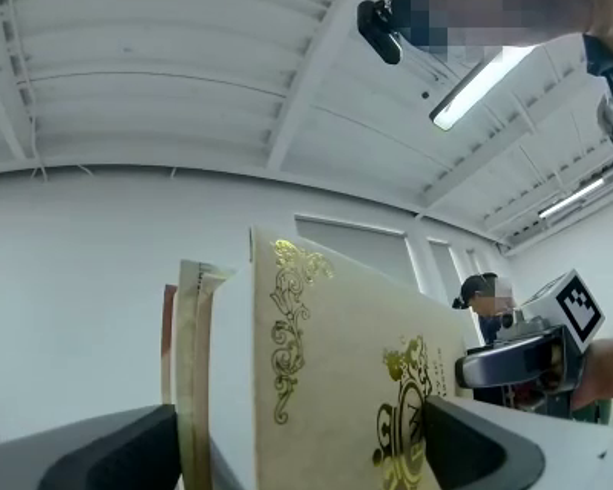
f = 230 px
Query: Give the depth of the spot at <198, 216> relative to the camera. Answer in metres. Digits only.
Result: 1.56
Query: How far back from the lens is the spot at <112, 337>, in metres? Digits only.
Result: 0.96
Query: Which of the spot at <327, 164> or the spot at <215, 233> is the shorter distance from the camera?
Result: spot at <215, 233>
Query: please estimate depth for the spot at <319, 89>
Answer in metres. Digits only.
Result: 1.47
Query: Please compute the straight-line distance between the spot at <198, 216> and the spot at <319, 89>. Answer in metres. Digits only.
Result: 1.20
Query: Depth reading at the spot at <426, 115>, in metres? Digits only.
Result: 1.70
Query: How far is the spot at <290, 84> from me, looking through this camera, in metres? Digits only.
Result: 1.42
